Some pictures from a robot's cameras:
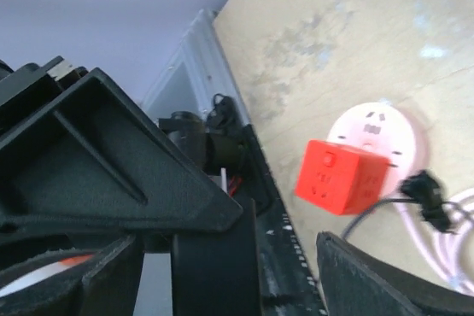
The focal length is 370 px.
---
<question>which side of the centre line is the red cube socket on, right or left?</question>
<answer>right</answer>
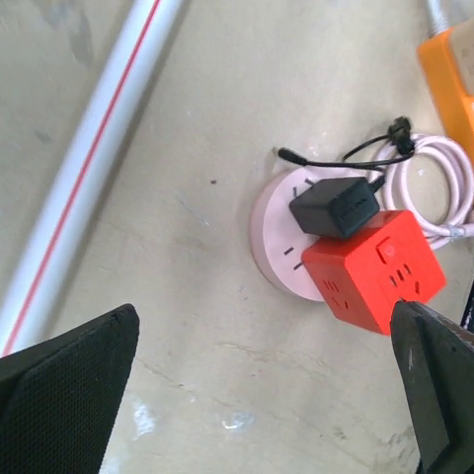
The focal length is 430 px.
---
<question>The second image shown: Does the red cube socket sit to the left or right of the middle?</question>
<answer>right</answer>
